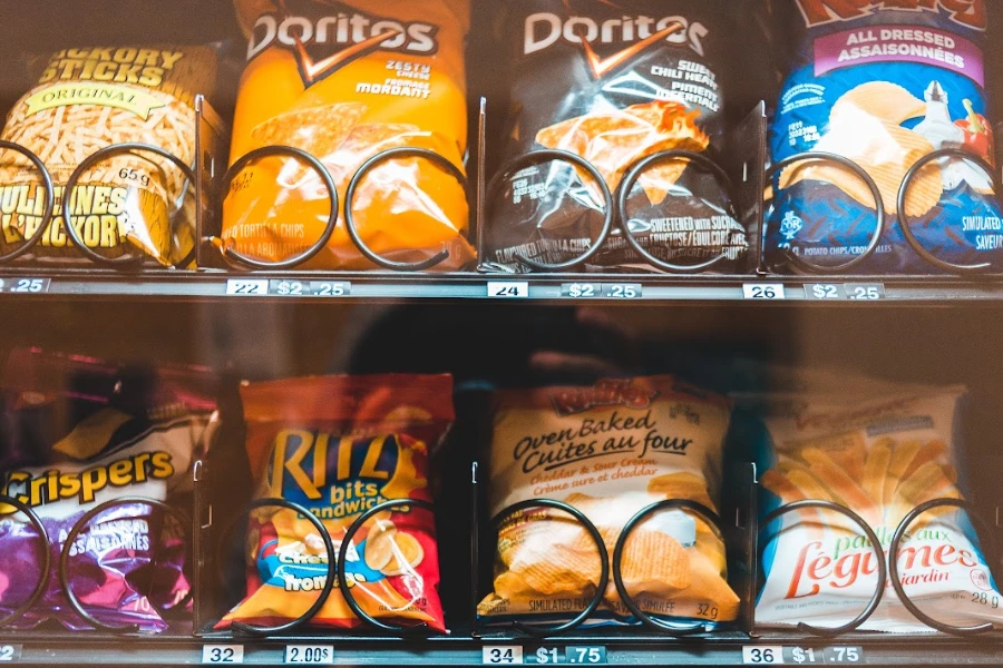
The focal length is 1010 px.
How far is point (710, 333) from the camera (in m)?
0.706
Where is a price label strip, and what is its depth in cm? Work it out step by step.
Position in the image: (309, 288)
Edges: (269, 288), (351, 288)
Size in pixels = 351 - 269 = 82 px
True size ≈ 4.8 cm
Depth = focal length · true size / size in pixels = 1010 · 4.8 / 82 = 59.1 cm
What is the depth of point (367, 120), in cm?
61.6
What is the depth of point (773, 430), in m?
0.674
